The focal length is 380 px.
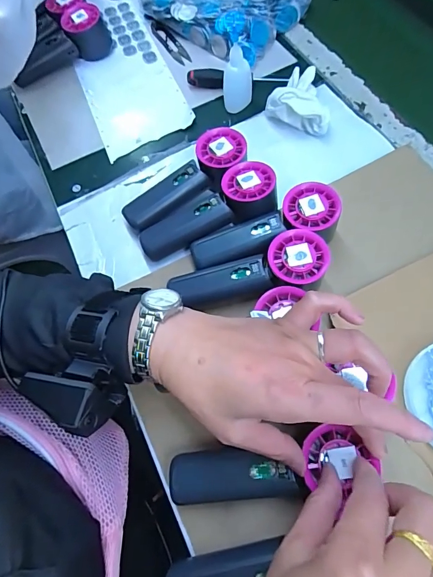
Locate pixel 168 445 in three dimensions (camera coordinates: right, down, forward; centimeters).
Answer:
(-4.1, 13.8, 34.8)

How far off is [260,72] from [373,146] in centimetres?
20.6

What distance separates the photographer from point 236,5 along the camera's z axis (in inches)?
20.71

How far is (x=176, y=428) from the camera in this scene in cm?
35.0

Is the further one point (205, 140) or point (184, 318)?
point (205, 140)

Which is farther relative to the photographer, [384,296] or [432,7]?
[432,7]

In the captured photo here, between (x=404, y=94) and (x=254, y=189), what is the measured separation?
0.42m

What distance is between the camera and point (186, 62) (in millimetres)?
547

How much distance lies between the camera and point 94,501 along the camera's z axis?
0.34m

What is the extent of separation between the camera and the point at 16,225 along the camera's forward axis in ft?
2.39

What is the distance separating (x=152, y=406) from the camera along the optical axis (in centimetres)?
36.1

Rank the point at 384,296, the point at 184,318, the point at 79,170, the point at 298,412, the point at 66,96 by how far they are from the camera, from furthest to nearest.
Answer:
the point at 66,96, the point at 79,170, the point at 384,296, the point at 184,318, the point at 298,412

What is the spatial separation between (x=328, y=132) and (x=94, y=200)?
0.30 meters

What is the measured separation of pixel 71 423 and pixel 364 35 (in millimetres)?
722

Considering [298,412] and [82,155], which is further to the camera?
[82,155]

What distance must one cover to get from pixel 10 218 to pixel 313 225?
0.59m

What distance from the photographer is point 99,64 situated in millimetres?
574

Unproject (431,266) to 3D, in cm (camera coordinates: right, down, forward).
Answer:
(22.3, -2.4, 38.0)

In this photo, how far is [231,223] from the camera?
1.301ft

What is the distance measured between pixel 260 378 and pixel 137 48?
0.57 m

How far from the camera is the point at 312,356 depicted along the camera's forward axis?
247mm

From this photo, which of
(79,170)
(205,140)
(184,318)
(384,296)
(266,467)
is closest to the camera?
(184,318)

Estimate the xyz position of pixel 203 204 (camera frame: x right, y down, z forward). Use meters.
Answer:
(-0.013, -0.091, 0.399)
